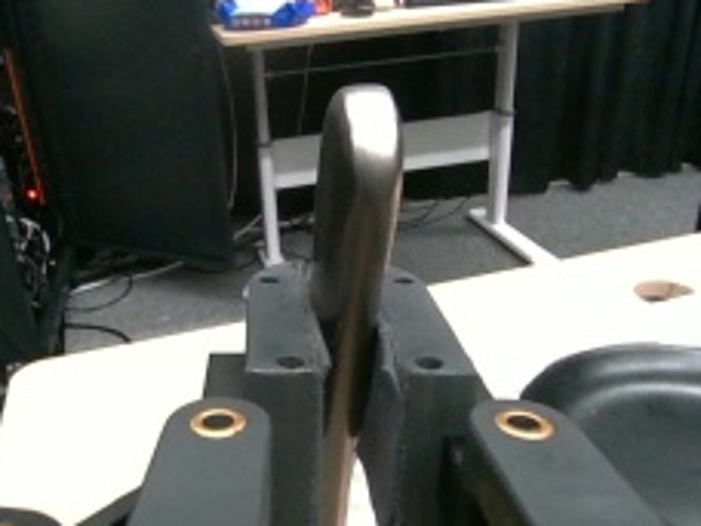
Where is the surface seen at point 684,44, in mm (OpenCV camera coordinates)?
(1113, -735, 2421)

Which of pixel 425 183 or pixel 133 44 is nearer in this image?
pixel 133 44

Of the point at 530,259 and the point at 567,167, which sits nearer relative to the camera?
the point at 530,259

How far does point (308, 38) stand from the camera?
1.40m

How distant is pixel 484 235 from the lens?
2.18 meters

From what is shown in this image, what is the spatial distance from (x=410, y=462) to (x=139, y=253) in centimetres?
192.6

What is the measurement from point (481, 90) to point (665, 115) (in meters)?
0.77

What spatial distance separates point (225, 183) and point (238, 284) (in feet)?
1.15

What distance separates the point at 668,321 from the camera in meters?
0.57

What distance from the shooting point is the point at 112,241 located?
1911mm

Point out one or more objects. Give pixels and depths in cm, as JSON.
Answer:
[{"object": "metal utensil handle", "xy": [355, 201], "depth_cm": 8.5}]

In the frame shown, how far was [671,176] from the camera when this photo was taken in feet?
8.58

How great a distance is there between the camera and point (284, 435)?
0.259 feet

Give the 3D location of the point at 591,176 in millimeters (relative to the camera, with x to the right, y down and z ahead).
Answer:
(852, -306, 2520)

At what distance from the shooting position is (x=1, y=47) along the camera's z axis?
1.66 m

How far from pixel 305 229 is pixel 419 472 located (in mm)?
2158

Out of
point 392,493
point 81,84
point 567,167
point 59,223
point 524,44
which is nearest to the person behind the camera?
point 392,493

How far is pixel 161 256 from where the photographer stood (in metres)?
1.86
